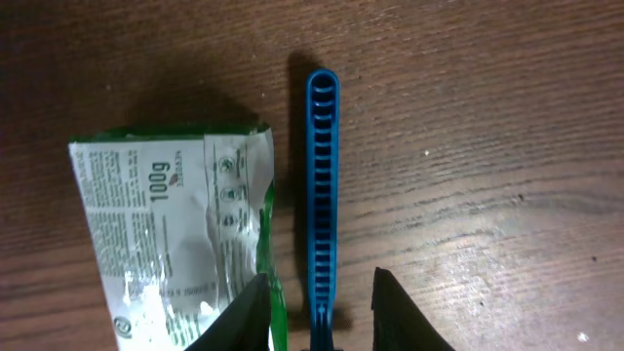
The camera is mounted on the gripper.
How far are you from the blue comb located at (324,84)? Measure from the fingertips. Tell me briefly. Around 6.6 centimeters, I'd say.
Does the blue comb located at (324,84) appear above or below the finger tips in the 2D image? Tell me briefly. In the 2D image, the blue comb located at (324,84) is above the finger tips.
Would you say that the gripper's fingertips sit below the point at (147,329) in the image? No.
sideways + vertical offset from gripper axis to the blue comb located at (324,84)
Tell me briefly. Shift 0.5 centimeters to the right and 5.5 centimeters up.
